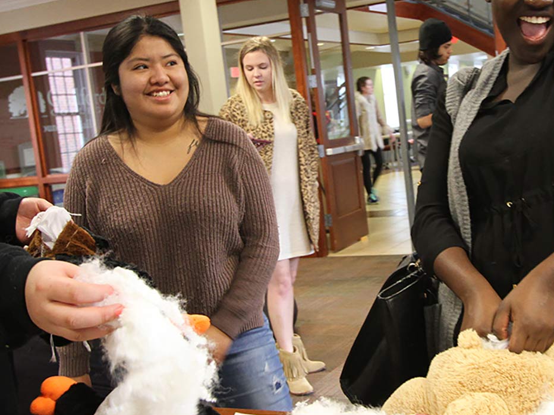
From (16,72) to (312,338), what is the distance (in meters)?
6.89

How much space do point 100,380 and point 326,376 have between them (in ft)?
6.78

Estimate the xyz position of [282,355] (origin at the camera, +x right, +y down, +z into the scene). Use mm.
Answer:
(33, 736, 3445)

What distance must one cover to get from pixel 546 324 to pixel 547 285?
0.27ft

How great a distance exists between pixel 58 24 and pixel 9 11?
2.69 ft

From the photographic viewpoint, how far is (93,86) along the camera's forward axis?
9.02 meters

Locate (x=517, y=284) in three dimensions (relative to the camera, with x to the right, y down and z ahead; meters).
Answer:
(0.43, 0.14, 1.17)

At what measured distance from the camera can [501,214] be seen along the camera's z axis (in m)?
1.25

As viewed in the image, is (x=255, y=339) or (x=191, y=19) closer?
(x=255, y=339)

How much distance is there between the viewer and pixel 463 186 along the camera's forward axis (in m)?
1.30

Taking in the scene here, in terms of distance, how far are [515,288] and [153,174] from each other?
103cm

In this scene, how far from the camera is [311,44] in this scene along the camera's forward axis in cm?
697

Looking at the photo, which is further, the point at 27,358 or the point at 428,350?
the point at 27,358

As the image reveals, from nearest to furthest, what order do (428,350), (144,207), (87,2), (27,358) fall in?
(428,350)
(144,207)
(27,358)
(87,2)

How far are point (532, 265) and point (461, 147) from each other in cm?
27

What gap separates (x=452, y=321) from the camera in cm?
129

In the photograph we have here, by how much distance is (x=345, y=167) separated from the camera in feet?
23.7

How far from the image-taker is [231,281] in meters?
1.83

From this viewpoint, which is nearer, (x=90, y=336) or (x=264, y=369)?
(x=90, y=336)

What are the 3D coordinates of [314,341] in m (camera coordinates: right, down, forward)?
(0.24, 0.84, 4.30)

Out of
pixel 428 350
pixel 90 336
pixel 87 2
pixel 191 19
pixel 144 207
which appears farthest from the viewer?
pixel 87 2

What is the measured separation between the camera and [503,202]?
1251 mm

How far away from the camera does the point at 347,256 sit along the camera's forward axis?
6.73 meters
